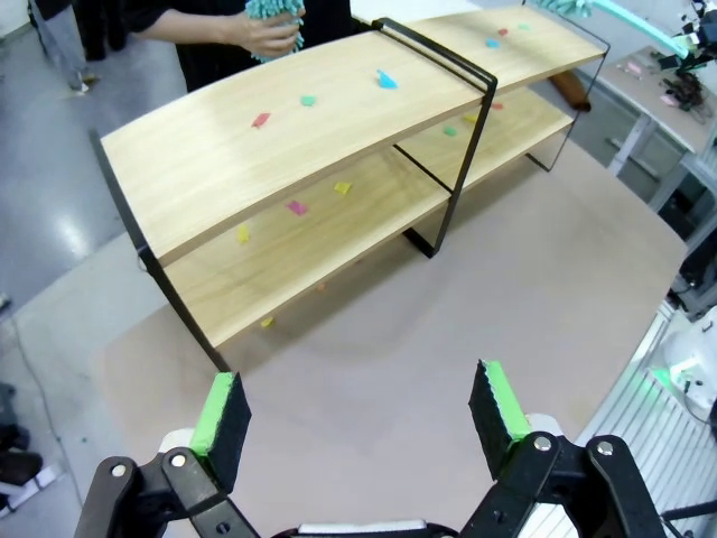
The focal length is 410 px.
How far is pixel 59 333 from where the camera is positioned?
1452 mm

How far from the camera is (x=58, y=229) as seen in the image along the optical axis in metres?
1.739

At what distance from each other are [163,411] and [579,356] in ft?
2.276

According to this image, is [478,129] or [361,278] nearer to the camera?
[478,129]

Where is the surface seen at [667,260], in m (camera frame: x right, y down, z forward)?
(0.726, -0.034, 0.764)

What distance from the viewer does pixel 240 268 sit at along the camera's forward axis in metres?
0.498

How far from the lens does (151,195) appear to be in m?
0.322

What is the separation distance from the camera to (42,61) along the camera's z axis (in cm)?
275.1

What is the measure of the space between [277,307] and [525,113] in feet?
2.023

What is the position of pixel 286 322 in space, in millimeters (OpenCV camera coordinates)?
(-116, 75, 641)

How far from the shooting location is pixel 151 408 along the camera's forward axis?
21.52 inches

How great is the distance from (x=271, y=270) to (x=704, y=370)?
3.103 ft

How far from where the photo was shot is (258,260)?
1.661ft

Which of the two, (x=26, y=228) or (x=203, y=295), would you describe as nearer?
(x=203, y=295)

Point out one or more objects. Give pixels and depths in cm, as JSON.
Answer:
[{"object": "shelves", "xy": [280, 147], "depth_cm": 36.0}]

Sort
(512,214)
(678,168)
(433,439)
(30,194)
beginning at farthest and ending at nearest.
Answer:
(30,194) → (678,168) → (512,214) → (433,439)

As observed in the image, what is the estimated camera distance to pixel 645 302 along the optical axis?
70.1 centimetres

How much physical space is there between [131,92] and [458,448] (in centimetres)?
296.2
